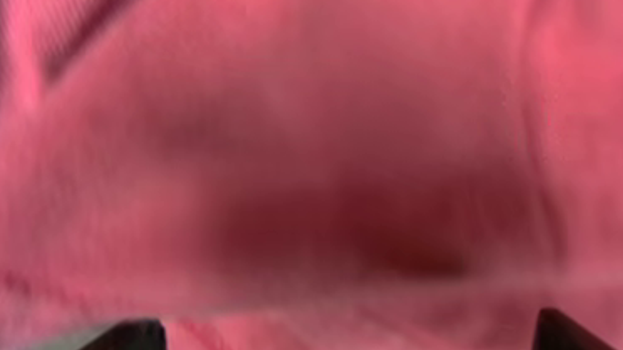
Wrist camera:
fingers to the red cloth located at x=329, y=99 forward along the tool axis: 4.1 centimetres.
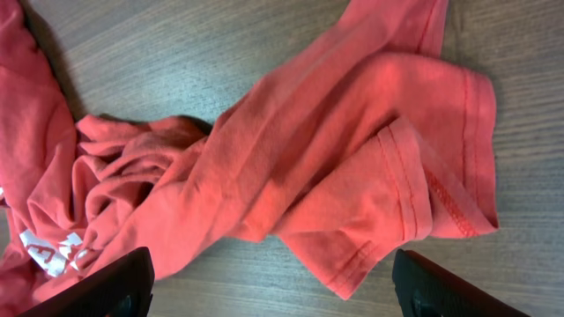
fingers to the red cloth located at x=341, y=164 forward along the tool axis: 6.1 centimetres.
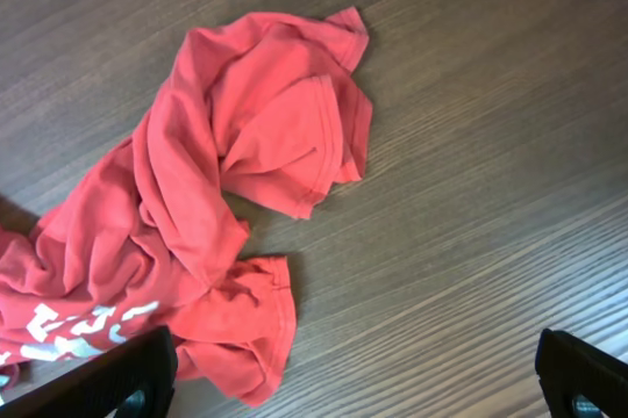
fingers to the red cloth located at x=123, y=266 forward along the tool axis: 18.6 centimetres.
